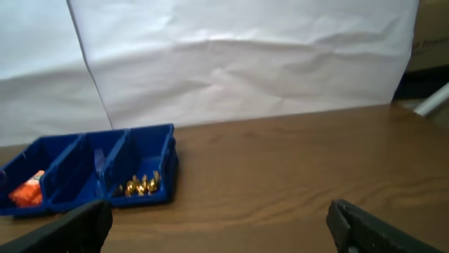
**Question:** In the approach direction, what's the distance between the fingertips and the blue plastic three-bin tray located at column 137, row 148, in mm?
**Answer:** approx. 347 mm

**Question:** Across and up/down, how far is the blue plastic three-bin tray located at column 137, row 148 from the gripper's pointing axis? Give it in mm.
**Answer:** left 195 mm, down 204 mm

